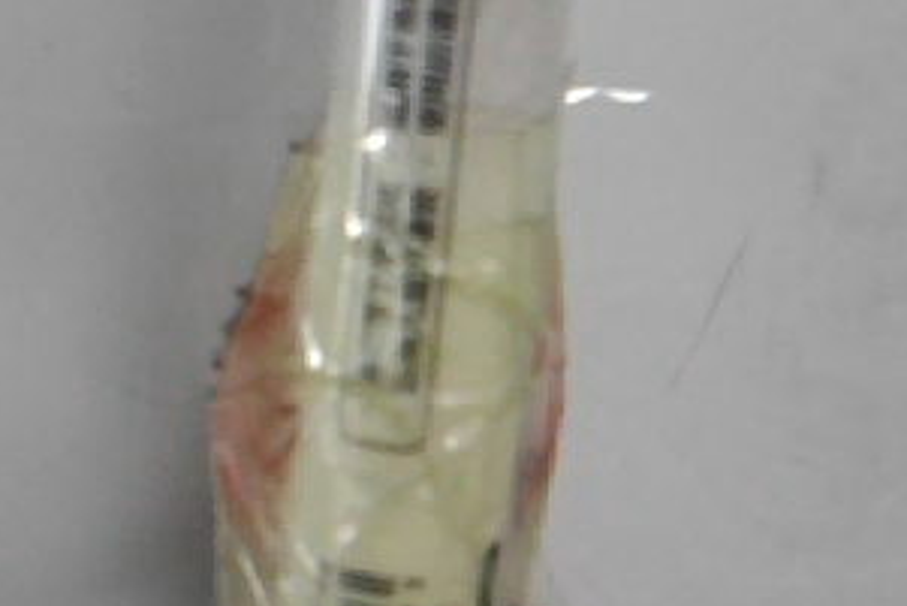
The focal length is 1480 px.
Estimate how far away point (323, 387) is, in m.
0.10
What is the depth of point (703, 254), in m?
0.14
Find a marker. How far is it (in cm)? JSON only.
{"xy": [393, 363], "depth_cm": 9.4}
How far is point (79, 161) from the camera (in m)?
0.13
